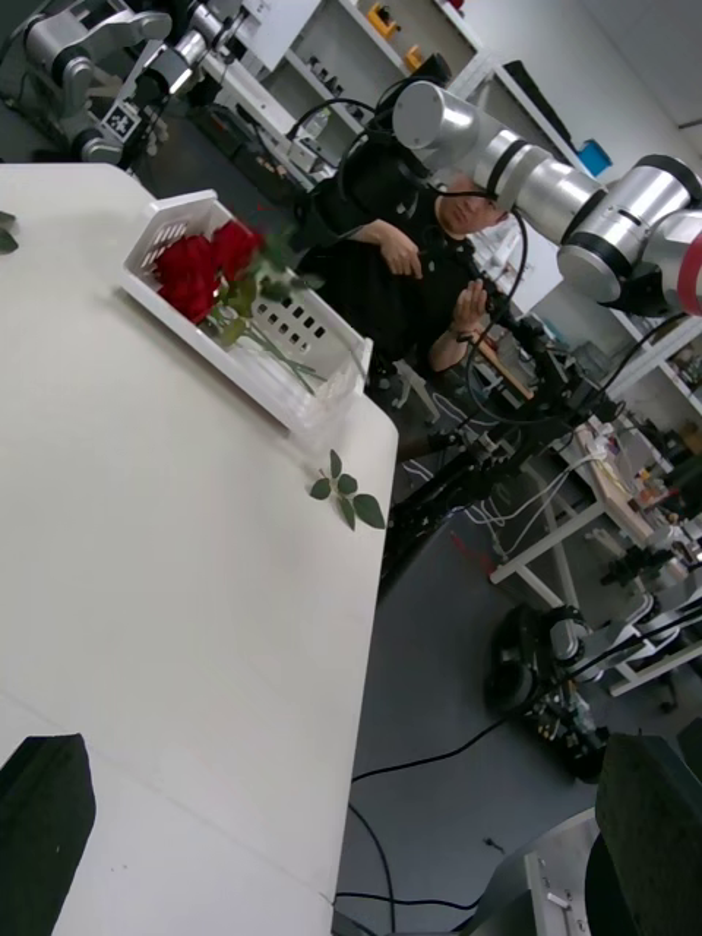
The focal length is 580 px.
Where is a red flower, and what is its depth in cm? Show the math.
Position in the image: (234, 249)
Opposite edges: (220, 268), (246, 228)
Size in the image = sqrt((246 - 220)^2 + (268 - 228)^2) = 48 px
True size: about 7.2 cm
Distance = focal length * true size / size in the image = 580 * 7.2 / 48 = 87.0 cm
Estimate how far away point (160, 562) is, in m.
0.520
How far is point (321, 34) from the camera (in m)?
5.005
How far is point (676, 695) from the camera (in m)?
3.700
